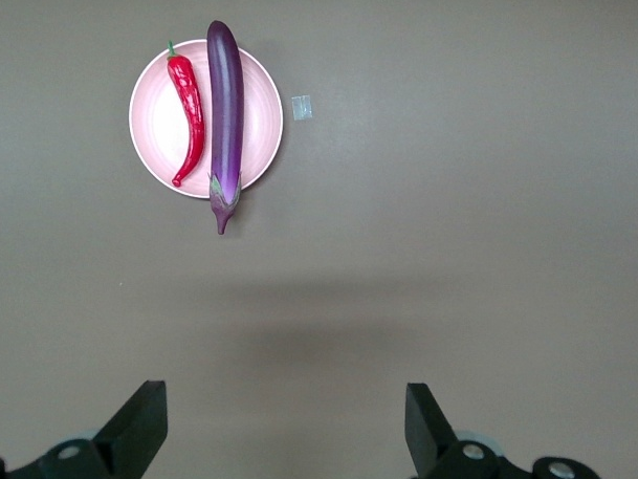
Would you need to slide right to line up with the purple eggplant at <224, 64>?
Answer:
No.
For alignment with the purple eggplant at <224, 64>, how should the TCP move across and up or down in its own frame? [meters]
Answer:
Left 0.093m; up 0.235m.
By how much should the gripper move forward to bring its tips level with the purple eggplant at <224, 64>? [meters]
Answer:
Approximately 0.327m.
